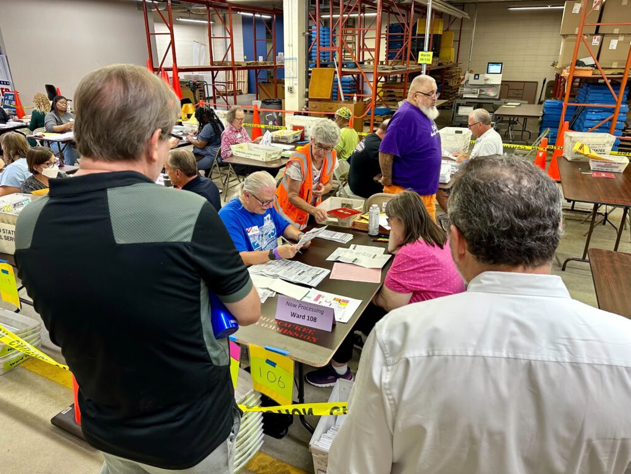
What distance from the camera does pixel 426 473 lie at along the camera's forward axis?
0.91 m

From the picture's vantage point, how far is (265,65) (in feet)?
47.9

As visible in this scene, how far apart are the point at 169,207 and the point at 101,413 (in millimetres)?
626

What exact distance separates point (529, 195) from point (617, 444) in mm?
509

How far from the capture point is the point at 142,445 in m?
1.09

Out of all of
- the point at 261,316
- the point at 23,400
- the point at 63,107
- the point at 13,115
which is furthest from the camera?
the point at 13,115

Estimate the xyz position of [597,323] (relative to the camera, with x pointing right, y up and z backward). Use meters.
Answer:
(0.54, -0.16, -0.78)

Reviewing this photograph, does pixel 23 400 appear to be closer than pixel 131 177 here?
No

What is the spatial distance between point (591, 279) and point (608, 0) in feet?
20.1

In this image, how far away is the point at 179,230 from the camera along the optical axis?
35.5 inches

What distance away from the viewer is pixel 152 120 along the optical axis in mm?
928

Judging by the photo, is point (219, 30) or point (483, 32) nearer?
point (483, 32)

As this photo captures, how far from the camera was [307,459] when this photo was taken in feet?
7.61

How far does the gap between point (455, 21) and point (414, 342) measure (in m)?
17.3

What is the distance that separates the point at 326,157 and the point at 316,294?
1.66m

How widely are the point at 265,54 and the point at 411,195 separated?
1737 centimetres

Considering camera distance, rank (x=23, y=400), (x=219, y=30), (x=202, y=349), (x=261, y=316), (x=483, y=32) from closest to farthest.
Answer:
(x=202, y=349)
(x=261, y=316)
(x=23, y=400)
(x=483, y=32)
(x=219, y=30)

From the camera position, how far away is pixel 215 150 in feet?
21.4

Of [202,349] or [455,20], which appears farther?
[455,20]

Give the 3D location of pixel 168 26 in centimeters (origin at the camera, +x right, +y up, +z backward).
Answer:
(-383, 546, -1074)

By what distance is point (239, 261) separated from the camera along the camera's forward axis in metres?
1.06

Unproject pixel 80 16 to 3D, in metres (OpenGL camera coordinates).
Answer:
(-6.76, 6.31, -11.86)

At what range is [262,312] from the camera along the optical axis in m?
2.17
